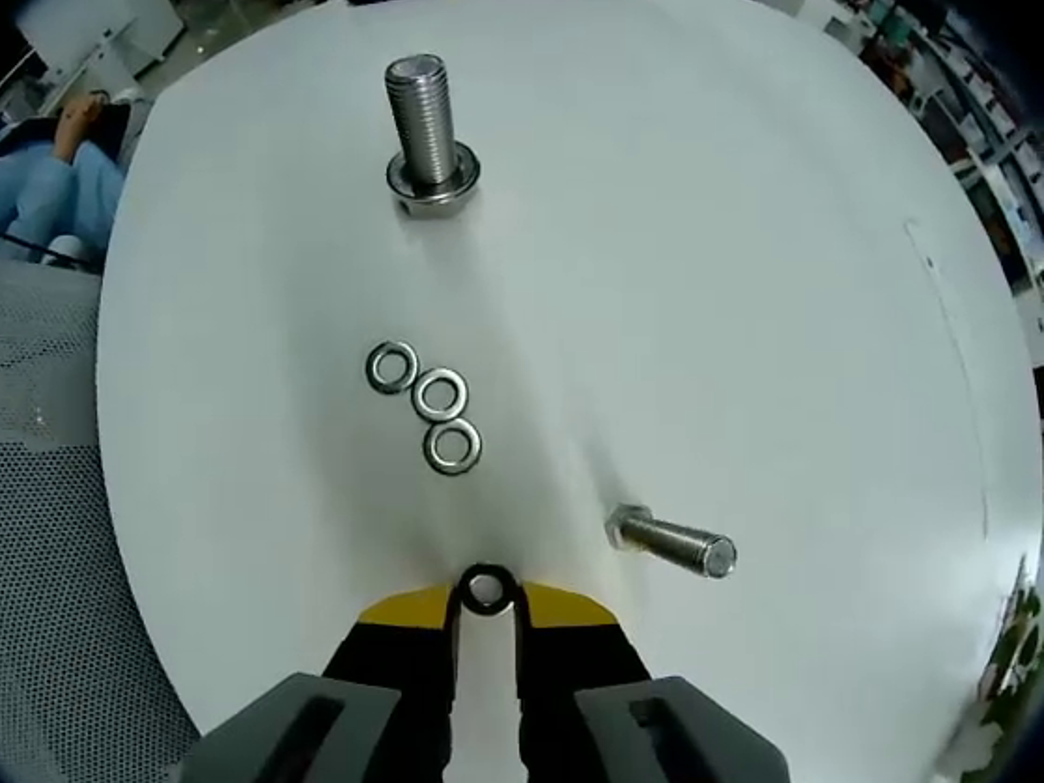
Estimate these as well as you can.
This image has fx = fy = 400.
1. Which of the washer @ (460,425) or the thin bolt @ (415,79) survives longer if the picture is cropped downward from its top?
the washer
2. Plotting raw top-origin pixel (x, y) centers on a standard y-up chart, which point sits nearer the chart's top, the thin bolt @ (415,79) or the washer @ (460,425)?
the washer
